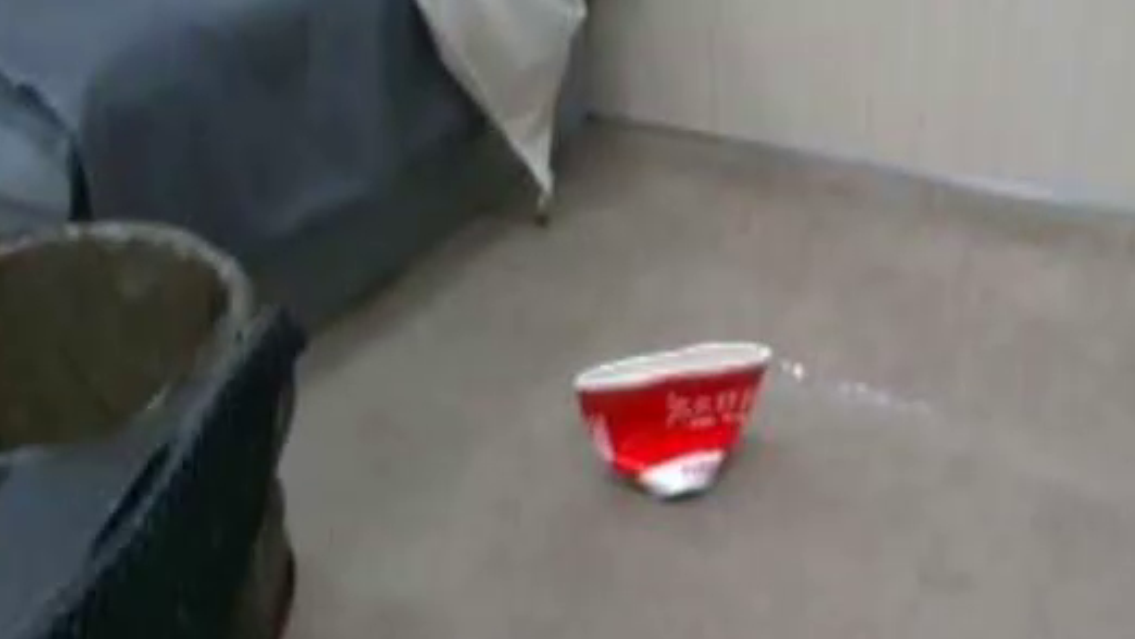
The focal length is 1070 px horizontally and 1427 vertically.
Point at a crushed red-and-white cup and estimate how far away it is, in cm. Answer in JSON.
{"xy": [666, 416], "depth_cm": 84.5}
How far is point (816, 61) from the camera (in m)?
1.323
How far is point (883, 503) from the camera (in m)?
0.847
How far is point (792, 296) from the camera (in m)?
1.098
